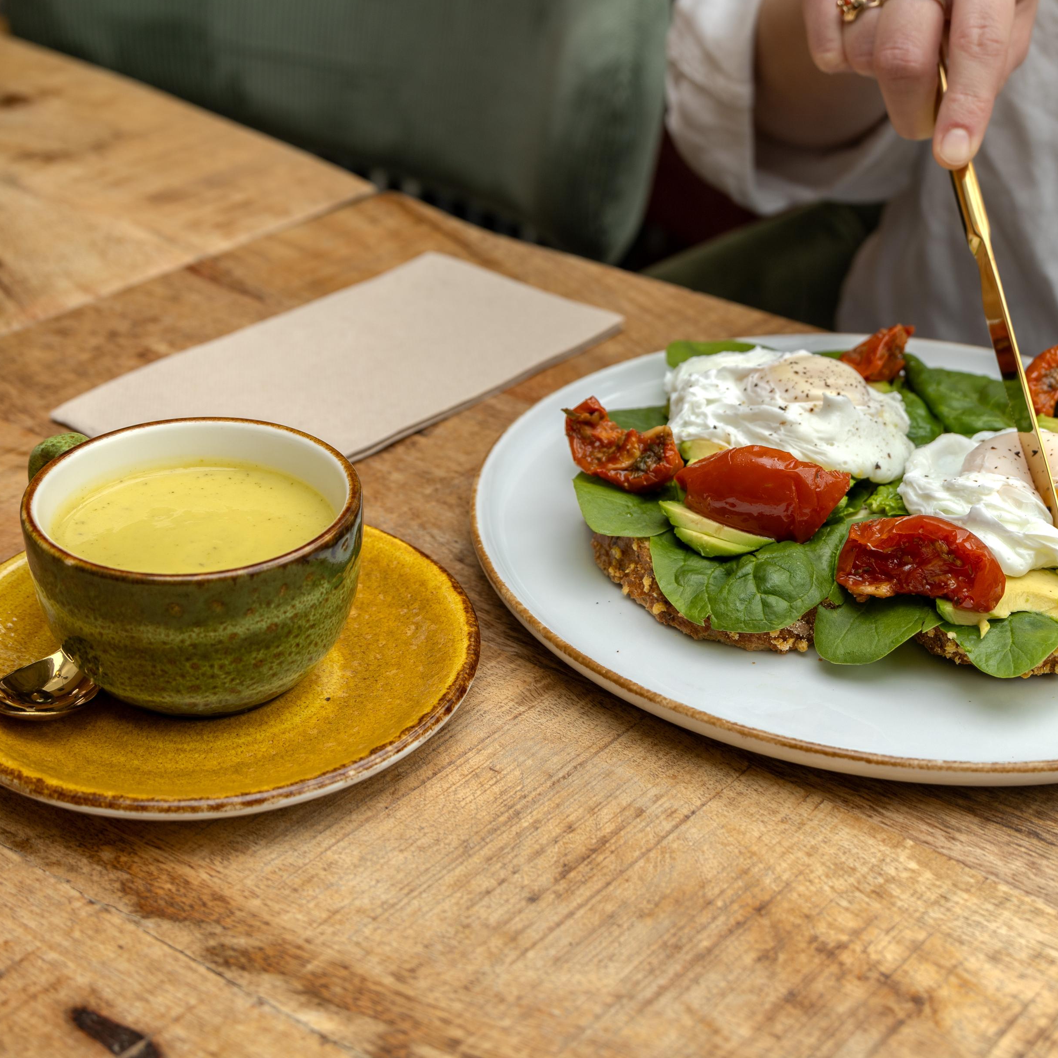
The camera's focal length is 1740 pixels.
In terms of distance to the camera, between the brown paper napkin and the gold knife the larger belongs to the brown paper napkin.
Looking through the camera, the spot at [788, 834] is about 0.47 m away.
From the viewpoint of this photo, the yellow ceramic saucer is 0.46 m away.
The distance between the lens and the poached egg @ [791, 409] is 0.56 m.
